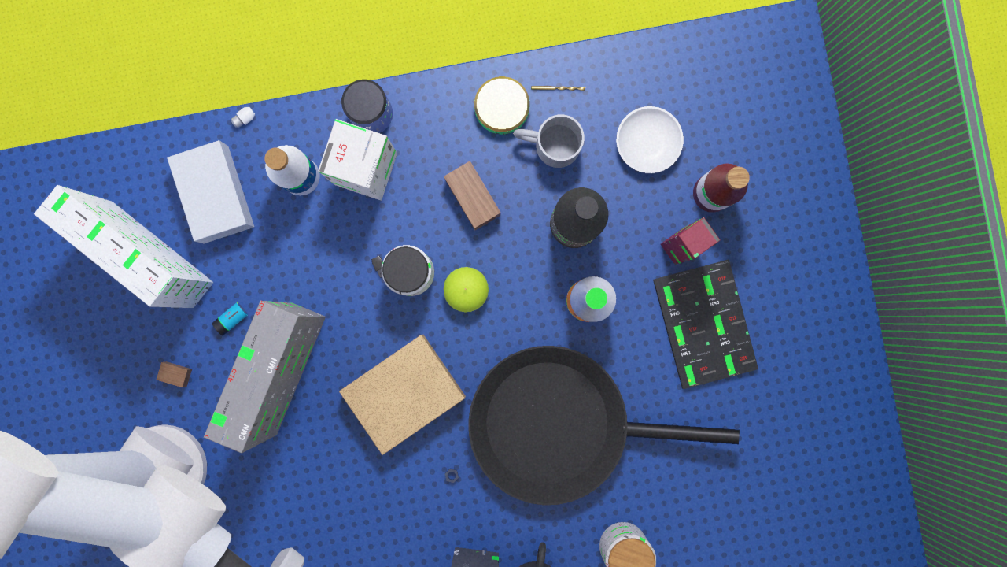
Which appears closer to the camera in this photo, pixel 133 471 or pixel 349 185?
pixel 133 471

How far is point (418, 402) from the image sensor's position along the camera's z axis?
2.018 m

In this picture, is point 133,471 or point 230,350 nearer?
point 133,471

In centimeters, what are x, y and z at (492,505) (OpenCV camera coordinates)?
(-1.6, 34.2, 207.6)

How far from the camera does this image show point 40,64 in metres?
2.773

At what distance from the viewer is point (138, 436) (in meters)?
1.917

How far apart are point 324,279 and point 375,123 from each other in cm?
26.3

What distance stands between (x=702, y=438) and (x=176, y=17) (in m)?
1.456

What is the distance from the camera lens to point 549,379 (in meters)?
2.077

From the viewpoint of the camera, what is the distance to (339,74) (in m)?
2.774

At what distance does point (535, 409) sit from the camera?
2.076 metres

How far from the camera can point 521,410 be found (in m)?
2.076

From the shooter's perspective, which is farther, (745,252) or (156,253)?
(745,252)

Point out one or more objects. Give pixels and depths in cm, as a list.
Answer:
- box (264, 375): 179.7 cm

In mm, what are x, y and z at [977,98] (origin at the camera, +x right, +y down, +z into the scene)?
(551, -214, 1569)

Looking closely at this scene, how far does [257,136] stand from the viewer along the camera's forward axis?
2.090 m

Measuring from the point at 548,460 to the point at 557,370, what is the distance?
138 millimetres

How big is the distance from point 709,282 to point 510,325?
31.2 centimetres
